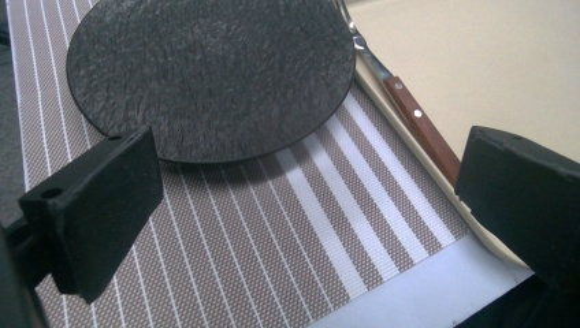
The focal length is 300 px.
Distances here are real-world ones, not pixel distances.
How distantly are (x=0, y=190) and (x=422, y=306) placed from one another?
1.06 meters

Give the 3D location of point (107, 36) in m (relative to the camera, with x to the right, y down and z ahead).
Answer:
(-0.142, -0.100, 0.229)

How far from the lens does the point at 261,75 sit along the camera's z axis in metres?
0.23

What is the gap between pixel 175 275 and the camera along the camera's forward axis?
167mm

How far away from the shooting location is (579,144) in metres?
0.23

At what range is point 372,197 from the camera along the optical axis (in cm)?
19.9

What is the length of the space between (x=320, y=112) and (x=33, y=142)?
0.19 m

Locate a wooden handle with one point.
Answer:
[415, 119]

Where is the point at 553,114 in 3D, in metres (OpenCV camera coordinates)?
(0.215, -0.041, 0.241)

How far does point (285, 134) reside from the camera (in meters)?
0.19

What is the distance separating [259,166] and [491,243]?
0.506ft

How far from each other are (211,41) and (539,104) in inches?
10.92

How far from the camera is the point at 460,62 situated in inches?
10.22

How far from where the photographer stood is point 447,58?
26.1 cm

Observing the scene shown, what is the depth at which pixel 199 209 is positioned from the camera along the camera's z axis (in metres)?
0.19

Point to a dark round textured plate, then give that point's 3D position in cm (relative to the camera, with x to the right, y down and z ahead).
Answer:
(212, 73), at (-6.0, -7.0, 22.8)

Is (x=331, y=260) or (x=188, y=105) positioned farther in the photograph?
(x=188, y=105)

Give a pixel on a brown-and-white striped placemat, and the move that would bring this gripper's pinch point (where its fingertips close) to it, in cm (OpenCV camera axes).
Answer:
(274, 231), offset (-1.4, 4.6, 7.5)

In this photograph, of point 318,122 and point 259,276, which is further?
point 318,122
